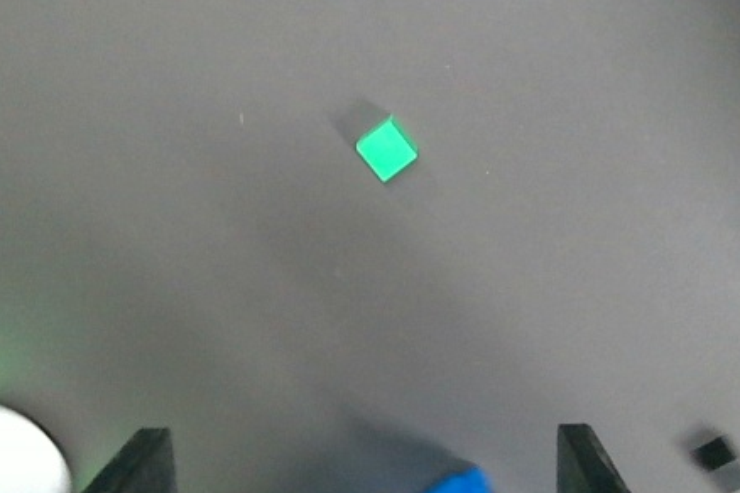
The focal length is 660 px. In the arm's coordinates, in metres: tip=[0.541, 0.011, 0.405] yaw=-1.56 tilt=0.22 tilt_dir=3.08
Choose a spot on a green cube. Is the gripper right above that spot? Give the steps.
Green cube: at (387, 147)
Where the gripper would land: (403, 157)
Offset right in the image ≈ -0.012 m
Offset up in the image ≈ 0.007 m
Image right, in the arm's axes = (cos(yaw), sin(yaw)) = (cos(-1.56), sin(-1.56)) = (0.011, -1.000)
Image up, in the arm's axes = (-sin(yaw), cos(yaw)) = (1.000, 0.011)
Move = offset right * image right + offset up * image up = -0.012 * (0.011, -1.000) + 0.007 * (1.000, 0.011) = (0.007, 0.012) m
Target = tip + move = (0.541, 0.011) + (0.007, 0.012) = (0.548, 0.023) m
Distance to move = sqrt(0.007^2 + 0.012^2) = 0.014 m
Lined up (within 0.02 m)? 0.014 < 0.02, so yes
